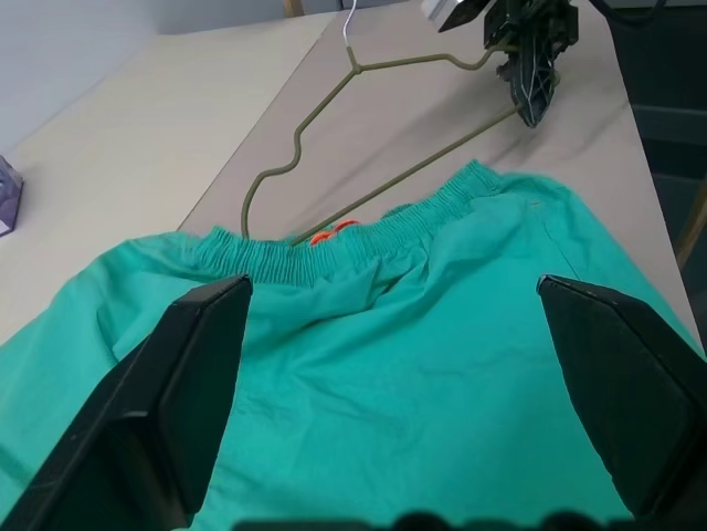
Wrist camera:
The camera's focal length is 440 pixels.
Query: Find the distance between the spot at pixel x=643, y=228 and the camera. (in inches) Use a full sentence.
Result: From the lens, the spot at pixel x=643, y=228 is about 10.7 inches away.
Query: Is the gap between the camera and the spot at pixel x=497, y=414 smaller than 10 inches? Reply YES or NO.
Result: YES.
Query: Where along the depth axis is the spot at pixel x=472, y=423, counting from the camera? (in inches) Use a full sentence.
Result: In camera coordinates, the spot at pixel x=472, y=423 has a depth of 8.3 inches.
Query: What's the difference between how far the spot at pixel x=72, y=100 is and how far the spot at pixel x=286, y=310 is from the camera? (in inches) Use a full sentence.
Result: Seen from the camera, the spot at pixel x=72, y=100 lies further off than the spot at pixel x=286, y=310 by about 16.5 inches.
